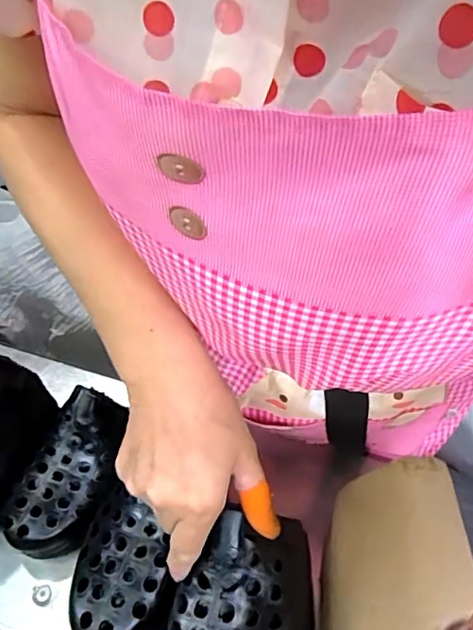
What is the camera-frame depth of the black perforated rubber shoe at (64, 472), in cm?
45.5
